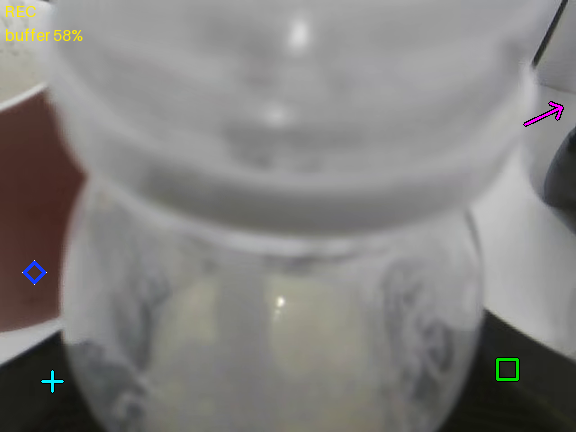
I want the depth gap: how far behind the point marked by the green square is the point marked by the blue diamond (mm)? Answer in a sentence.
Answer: Taking the point marked by the green square as the reference, the point marked by the blue diamond is farther away by 62 millimeters.
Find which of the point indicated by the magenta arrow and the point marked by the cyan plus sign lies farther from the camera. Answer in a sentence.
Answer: Of the point indicated by the magenta arrow and the point marked by the cyan plus sign, the one with the larger depth is the point indicated by the magenta arrow.
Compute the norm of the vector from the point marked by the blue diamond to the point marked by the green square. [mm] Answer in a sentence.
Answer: The vector from the point marked by the blue diamond to the point marked by the green square has a length of 124 millimeters.
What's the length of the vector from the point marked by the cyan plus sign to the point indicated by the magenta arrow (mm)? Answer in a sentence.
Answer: The Euclidean distance from the point marked by the cyan plus sign to the point indicated by the magenta arrow measures 302 millimeters.
